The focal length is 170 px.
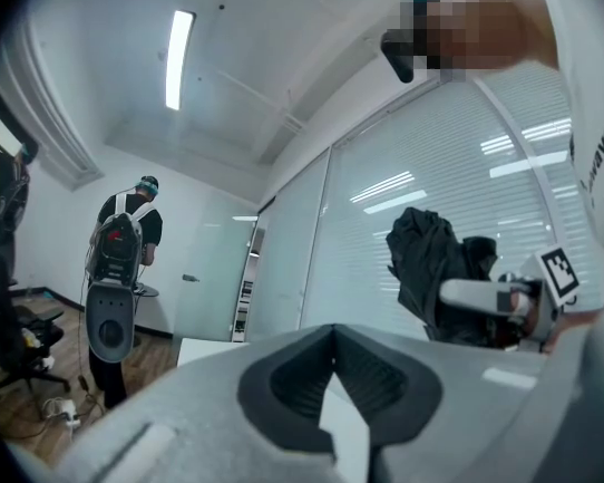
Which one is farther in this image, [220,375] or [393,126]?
[393,126]

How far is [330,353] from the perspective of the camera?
0.093 m

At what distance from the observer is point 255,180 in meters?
2.923

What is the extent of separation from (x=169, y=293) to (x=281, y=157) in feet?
8.369

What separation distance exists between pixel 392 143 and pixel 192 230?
258.4 centimetres

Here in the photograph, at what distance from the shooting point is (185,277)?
2056 millimetres

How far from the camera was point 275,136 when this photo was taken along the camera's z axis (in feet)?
8.357

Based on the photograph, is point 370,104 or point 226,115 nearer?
point 370,104

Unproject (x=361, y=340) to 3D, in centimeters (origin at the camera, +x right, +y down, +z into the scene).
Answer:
(3.0, 5.2, 7.6)

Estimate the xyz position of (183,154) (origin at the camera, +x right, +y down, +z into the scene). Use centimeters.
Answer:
(-204.2, -145.5, 241.9)

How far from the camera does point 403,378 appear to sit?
0.149ft

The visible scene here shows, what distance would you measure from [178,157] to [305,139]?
7.104ft

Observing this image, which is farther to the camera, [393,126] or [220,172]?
[220,172]

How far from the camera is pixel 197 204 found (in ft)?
7.785

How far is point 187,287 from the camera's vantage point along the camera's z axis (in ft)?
6.675

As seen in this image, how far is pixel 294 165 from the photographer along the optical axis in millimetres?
1901

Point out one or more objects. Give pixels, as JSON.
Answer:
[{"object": "umbrella", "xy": [427, 266]}]

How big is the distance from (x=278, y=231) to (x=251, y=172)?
6.066 ft
